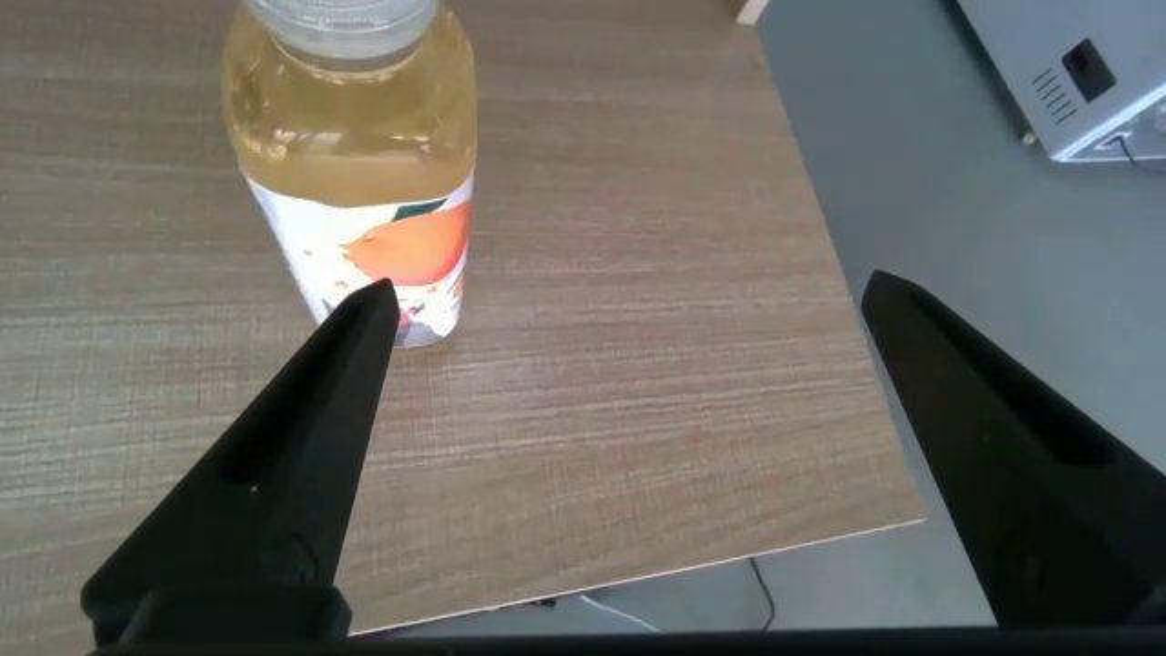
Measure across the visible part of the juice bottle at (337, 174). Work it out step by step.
Real size ≈ 5.8 cm
Endpoints: (243, 174), (472, 174)
Size in pixels = 472 − 243 = 229 px
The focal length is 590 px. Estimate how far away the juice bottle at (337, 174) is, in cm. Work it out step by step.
Distance from the camera = focal length × real size ÷ size in pixels = 590 × 5.8 ÷ 229 = 14.9 cm
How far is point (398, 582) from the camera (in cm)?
23.8
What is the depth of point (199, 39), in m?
0.301
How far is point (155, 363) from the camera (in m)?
0.243
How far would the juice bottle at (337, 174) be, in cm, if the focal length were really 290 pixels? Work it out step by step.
Distance from the camera = focal length × real size ÷ size in pixels = 290 × 5.8 ÷ 229 = 7.3 cm
